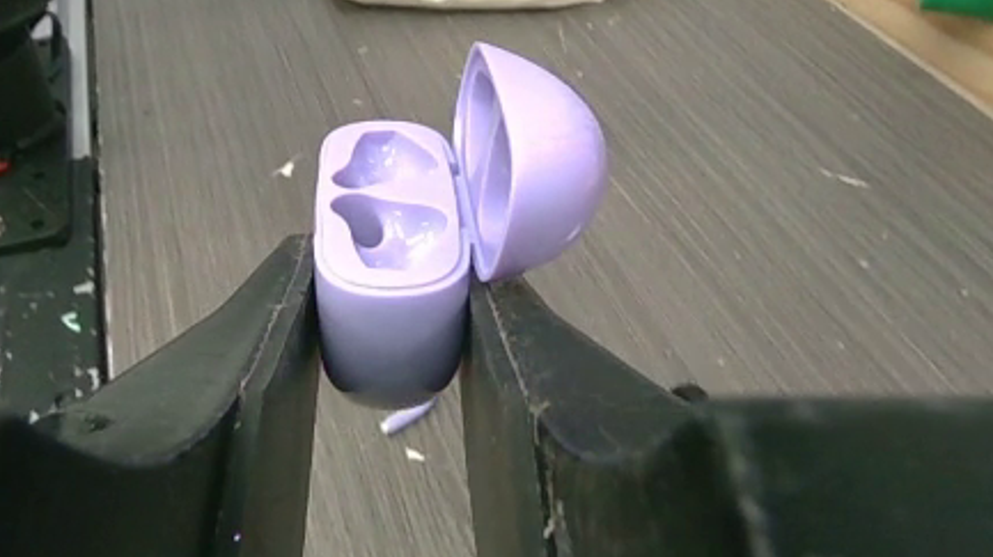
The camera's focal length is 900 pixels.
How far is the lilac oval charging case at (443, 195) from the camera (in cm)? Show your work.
Actual span ≈ 4.6 cm
Edges: (321, 334), (550, 75)
Span in the image = √((550 − 321)² + (334 − 75)²) = 346 px
Distance from the camera = focal length × actual span ÷ span in the image = 900 × 4.6 ÷ 346 = 12.0 cm
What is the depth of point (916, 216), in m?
0.440
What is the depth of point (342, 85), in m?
0.550
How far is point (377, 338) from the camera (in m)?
0.111
